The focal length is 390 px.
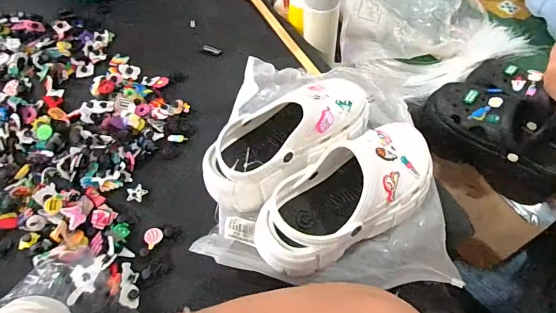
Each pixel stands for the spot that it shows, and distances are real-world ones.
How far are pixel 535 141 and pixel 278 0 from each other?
583 mm

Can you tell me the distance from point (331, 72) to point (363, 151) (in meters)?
0.252

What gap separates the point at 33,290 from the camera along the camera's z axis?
45.2 cm

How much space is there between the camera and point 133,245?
0.496 meters

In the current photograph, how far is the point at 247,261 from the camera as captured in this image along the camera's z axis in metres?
0.498

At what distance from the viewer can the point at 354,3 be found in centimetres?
85.6

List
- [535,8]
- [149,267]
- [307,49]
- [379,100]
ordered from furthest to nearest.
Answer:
[535,8] → [307,49] → [379,100] → [149,267]

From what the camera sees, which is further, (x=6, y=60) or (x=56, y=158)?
(x=6, y=60)

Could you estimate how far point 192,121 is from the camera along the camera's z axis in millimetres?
615

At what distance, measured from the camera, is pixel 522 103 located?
64.8 centimetres

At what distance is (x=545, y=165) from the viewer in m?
0.631

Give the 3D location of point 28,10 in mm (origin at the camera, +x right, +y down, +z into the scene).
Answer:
(-489, -287, 765)

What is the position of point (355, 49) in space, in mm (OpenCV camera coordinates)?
(167, -228, 836)

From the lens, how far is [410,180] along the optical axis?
1.547ft

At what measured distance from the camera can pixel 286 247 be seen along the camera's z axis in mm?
440

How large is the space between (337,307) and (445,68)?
70.9 cm

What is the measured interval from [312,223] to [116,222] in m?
0.258

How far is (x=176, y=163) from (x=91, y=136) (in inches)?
5.16

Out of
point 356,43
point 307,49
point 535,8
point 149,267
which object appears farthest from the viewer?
point 535,8

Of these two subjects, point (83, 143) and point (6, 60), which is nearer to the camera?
point (83, 143)

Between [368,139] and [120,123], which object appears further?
[120,123]

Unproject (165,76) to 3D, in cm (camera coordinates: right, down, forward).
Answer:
(-19.4, -13.8, 67.3)

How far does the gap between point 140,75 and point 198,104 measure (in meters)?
0.128
